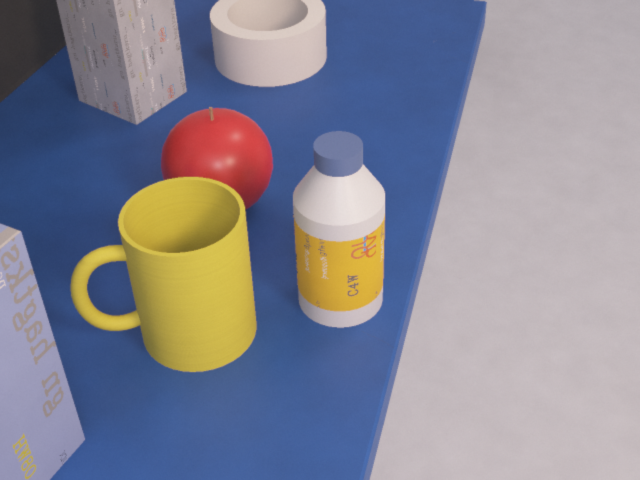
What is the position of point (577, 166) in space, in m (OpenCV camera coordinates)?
(0.599, -0.171, 2.152)

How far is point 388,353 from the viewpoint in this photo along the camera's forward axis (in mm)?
600

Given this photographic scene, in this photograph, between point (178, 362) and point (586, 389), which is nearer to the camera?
point (178, 362)

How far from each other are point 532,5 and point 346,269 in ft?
7.82

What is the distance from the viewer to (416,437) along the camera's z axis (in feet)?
5.17

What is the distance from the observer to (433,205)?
0.72m

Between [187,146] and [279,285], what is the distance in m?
0.12

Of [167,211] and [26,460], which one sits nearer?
[26,460]

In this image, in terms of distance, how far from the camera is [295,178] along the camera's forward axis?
0.75 m

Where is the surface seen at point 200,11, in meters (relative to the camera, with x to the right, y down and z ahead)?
(-0.126, -0.241, 0.974)

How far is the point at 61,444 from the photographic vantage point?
0.53 m

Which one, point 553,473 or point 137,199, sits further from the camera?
point 553,473

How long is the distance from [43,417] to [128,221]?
128mm

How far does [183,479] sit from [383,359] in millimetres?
149

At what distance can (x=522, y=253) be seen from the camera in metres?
1.93

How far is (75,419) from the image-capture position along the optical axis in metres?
0.54

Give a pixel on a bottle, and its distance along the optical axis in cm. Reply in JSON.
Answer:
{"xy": [339, 234], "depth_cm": 56.6}

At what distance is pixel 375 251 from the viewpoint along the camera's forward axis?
0.59 metres
